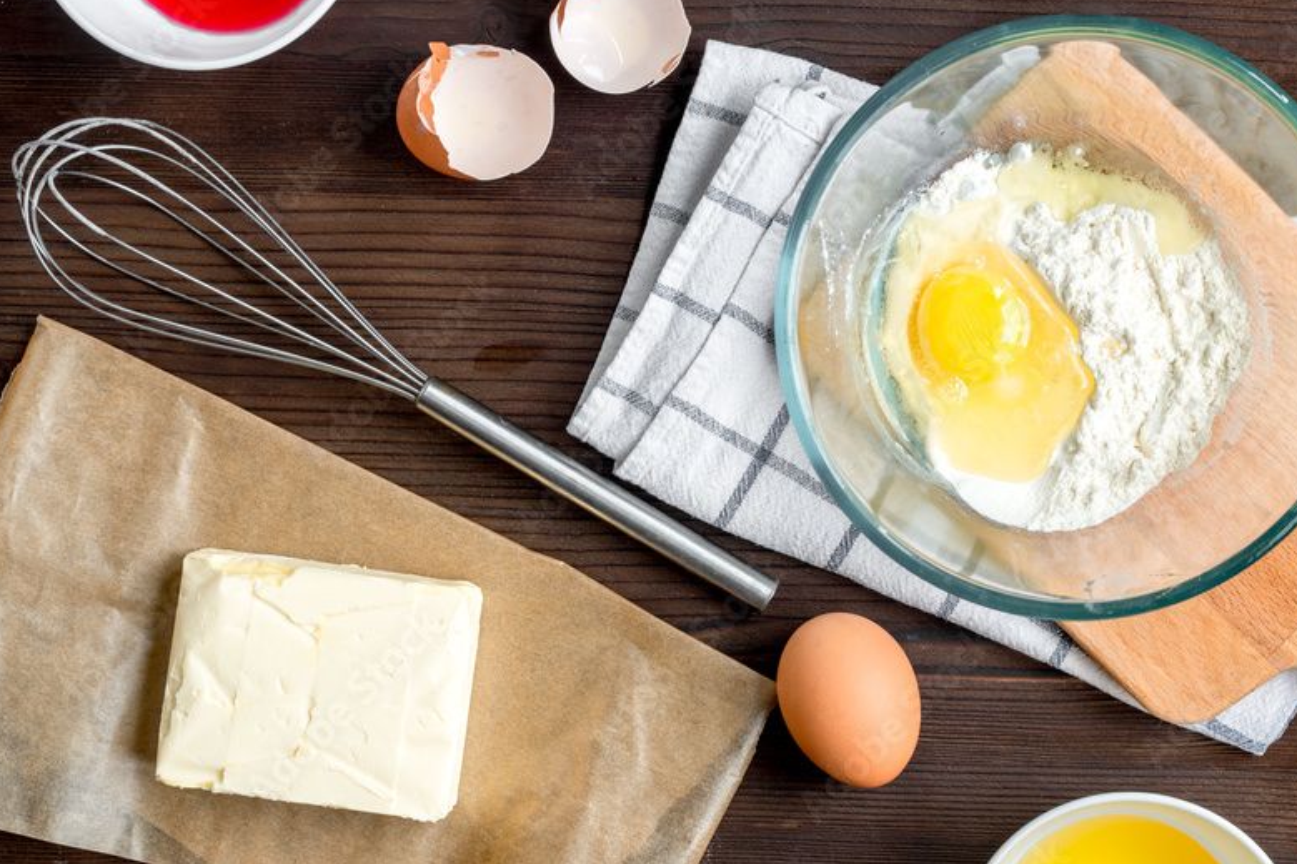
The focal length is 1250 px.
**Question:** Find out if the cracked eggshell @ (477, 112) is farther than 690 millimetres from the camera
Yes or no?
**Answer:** no

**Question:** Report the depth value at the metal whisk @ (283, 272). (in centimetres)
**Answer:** roughly 42.2 centimetres

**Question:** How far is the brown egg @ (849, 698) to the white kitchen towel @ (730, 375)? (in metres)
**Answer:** roughly 0.111 metres

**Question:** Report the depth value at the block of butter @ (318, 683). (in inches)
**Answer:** roughly 15.5 inches

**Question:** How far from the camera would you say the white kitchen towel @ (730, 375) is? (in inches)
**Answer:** roughly 16.3 inches

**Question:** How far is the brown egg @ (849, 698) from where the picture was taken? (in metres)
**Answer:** roughly 0.384 metres

